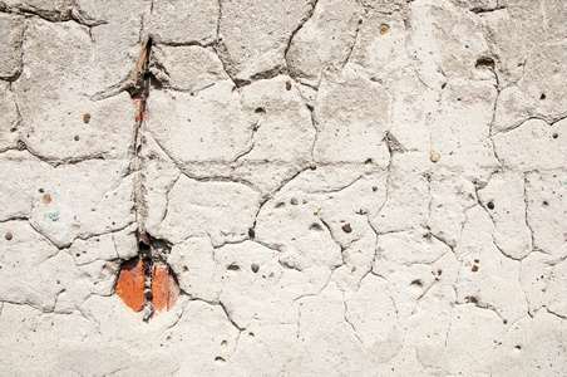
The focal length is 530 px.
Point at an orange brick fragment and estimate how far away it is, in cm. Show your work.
Position in the image: (132, 284)
Endpoints: (132, 309), (133, 259)
Size in pixels = sqrt((133 - 132)**2 + (309 - 259)**2) = 50 px
Physical size ~ 6.0 cm
Distance = focal length * physical size / size in pixels = 530 * 6.0 / 50 = 63.6 cm
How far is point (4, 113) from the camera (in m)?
0.596
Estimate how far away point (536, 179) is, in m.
0.635
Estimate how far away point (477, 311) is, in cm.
63.9
